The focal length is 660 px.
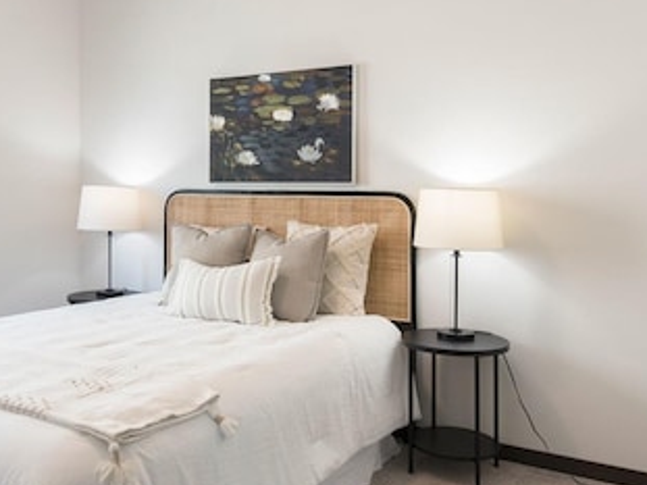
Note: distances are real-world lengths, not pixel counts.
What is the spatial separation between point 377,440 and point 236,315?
0.81m

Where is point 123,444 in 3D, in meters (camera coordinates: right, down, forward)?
(-0.52, 0.51, 1.71)

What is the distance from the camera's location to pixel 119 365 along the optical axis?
7.43ft

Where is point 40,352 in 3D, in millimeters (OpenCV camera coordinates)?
(-1011, 390, 2325)

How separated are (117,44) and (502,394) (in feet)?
10.4

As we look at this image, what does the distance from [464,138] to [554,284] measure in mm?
785

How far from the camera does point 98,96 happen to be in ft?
14.3

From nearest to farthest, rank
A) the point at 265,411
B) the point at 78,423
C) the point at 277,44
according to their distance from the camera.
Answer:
the point at 78,423
the point at 265,411
the point at 277,44

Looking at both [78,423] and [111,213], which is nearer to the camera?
[78,423]

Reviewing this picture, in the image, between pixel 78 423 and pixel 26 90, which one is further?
pixel 26 90

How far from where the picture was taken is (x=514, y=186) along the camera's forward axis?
313 cm

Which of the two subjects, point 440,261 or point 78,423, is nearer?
point 78,423

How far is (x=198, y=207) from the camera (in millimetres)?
3935

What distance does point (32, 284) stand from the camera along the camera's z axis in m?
4.21

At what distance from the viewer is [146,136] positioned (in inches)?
165

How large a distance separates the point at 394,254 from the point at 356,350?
0.70 m

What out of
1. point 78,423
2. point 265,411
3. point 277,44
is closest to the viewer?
point 78,423

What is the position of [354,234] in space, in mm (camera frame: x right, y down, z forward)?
(150, -49, 3341)

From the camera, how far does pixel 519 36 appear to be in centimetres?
307

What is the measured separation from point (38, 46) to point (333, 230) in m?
2.39

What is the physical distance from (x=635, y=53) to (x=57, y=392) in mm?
2610

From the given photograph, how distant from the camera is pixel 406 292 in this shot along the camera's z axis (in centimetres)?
336

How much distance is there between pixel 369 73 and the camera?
11.2 ft
